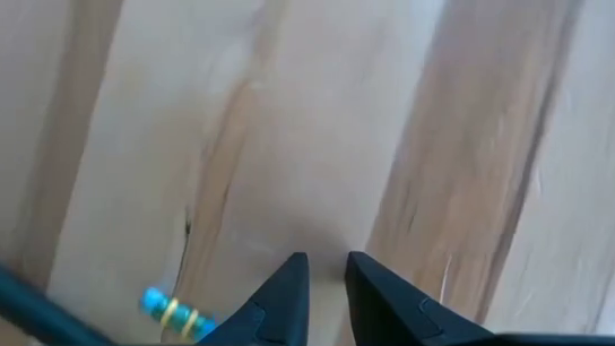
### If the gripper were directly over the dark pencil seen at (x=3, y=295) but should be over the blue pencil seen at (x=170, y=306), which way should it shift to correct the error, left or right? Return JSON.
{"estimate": "right"}

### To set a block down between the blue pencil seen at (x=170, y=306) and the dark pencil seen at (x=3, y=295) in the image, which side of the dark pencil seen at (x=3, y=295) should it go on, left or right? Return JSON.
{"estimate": "right"}

